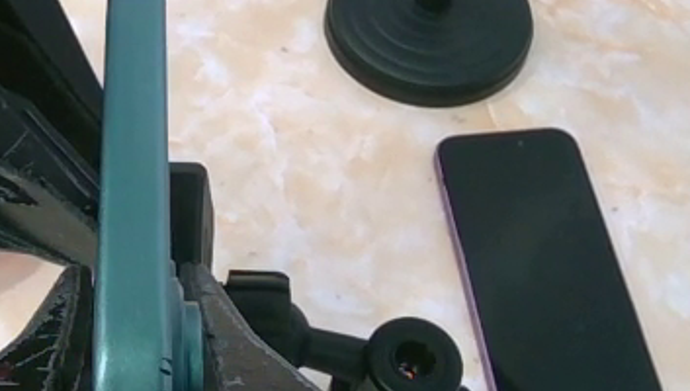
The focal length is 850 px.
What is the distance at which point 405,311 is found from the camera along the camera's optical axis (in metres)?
0.41

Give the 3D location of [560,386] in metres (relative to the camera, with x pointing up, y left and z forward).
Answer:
(-0.082, -0.089, 0.393)

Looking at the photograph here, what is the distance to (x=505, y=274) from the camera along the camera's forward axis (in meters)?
0.42

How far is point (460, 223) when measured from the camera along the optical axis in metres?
0.43

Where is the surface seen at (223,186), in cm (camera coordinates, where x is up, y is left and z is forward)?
(0.4, 6.3, 42.9)

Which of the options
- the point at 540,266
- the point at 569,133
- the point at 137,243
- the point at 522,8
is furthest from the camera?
the point at 522,8

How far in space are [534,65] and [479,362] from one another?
176 mm

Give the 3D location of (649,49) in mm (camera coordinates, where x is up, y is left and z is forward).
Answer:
(81, -163, 505)

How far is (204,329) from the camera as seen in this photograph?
0.352 ft

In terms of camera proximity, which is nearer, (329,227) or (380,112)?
(329,227)

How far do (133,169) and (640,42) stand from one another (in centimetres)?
46.2

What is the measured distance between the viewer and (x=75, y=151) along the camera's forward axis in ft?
0.56

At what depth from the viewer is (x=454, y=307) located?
41.3 centimetres

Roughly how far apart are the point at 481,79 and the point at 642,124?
0.283 ft

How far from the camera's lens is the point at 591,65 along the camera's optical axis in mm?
494

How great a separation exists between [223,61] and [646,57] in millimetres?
231

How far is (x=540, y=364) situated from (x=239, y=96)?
0.20m

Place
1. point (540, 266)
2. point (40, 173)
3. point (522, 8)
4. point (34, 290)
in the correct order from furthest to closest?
point (522, 8) → point (540, 266) → point (34, 290) → point (40, 173)

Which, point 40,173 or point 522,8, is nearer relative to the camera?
point 40,173

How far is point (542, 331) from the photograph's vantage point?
405 millimetres

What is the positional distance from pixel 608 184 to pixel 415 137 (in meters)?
0.10

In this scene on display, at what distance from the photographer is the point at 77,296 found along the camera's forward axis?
0.12 metres

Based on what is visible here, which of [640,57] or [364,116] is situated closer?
[364,116]
